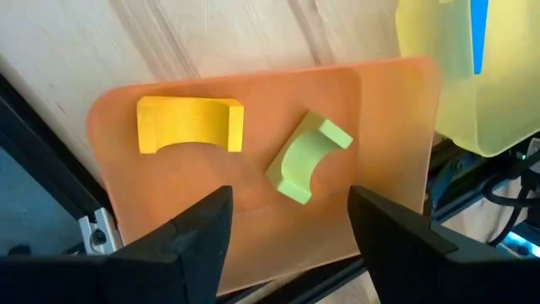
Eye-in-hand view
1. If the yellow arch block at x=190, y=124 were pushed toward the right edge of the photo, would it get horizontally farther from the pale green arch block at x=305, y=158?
no
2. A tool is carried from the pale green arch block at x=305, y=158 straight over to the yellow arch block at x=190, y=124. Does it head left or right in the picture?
left
